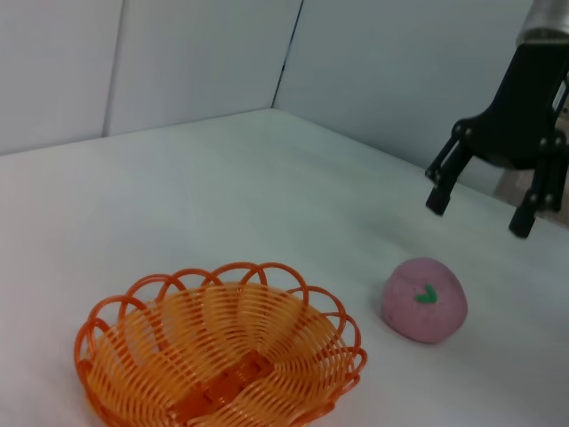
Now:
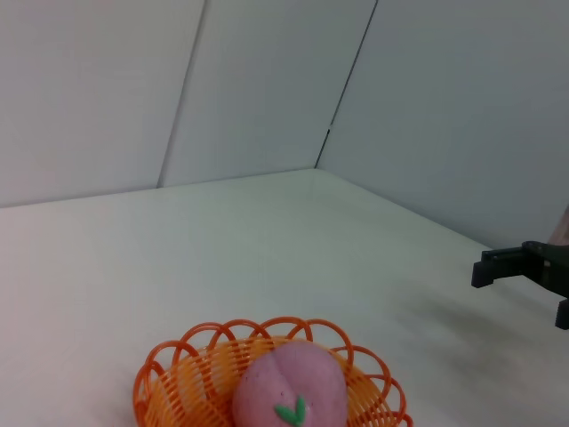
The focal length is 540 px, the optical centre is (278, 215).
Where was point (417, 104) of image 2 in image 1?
[371, 35]
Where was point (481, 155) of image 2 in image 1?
[436, 85]
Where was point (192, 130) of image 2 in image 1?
[134, 73]
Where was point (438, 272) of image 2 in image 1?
[396, 207]
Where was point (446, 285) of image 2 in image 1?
[404, 219]
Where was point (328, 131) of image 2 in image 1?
[282, 68]
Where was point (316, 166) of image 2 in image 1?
[272, 106]
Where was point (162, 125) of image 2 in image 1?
[99, 69]
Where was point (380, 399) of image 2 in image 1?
[335, 336]
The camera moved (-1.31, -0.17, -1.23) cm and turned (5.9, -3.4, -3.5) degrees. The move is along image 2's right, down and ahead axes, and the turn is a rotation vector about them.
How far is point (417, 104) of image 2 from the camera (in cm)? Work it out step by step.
Same point in image 1: (371, 35)
Lens distortion: small
Without the rotation = (371, 35) rotated by (-5.9, 3.4, 3.5) degrees = (410, 100)
Parallax in x = 410 − 417 = -7 px, too small to triangulate
Estimated depth ≈ 85.1 cm
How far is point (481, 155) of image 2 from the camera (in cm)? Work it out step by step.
Same point in image 1: (436, 85)
Lens distortion: small
Without the rotation = (436, 85) rotated by (-5.9, 3.4, 3.5) degrees = (474, 151)
Parallax in x = 474 − 481 = -7 px, too small to triangulate
Estimated depth ≈ 82.3 cm
